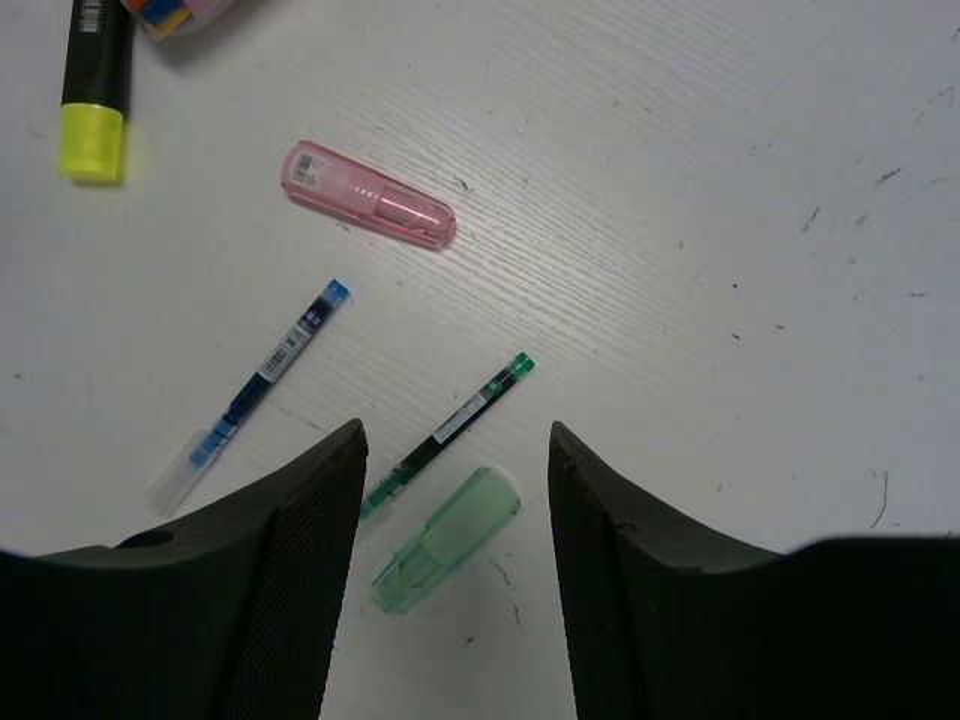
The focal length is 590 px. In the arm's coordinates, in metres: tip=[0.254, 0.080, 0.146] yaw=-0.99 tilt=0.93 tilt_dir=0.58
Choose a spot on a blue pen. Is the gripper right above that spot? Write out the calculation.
Blue pen: at (204, 446)
Going straight down, the gripper lands at: (469, 416)
Gap right in the image ≈ -0.127 m
Gap up in the image ≈ -0.015 m
Image right, in the arm's axes = (cos(yaw), sin(yaw)) = (cos(-0.99), sin(-0.99)) = (0.549, -0.836)
Image up, in the arm's axes = (-sin(yaw), cos(yaw)) = (0.836, 0.549)
Move = gap right × image right + gap up × image up = -0.127 × (0.549, -0.836) + (-0.015) × (0.836, 0.549) = (-0.082, 0.098) m
New position = tip + move = (0.254, 0.080) + (-0.082, 0.098) = (0.172, 0.178) m
Distance to move = √((-0.082)² + 0.098²) = 0.128 m
Lined up (within 0.02 m)? 0.128 ≥ 0.02, so no
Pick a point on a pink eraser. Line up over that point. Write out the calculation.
Pink eraser: at (321, 179)
Going straight down, the gripper lands at: (469, 416)
Gap right in the image ≈ -0.070 m
Gap up in the image ≈ 0.112 m
Image right, in the arm's axes = (cos(yaw), sin(yaw)) = (cos(-0.99), sin(-0.99)) = (0.549, -0.836)
Image up, in the arm's axes = (-sin(yaw), cos(yaw)) = (0.836, 0.549)
Move = gap right × image right + gap up × image up = -0.070 × (0.549, -0.836) + 0.112 × (0.836, 0.549) = (0.055, 0.120) m
New position = tip + move = (0.254, 0.080) + (0.055, 0.120) = (0.309, 0.200) m
Distance to move = √(0.055² + 0.120²) = 0.132 m
Lined up before the move (within 0.02 m)? 0.132 ≥ 0.02, so no
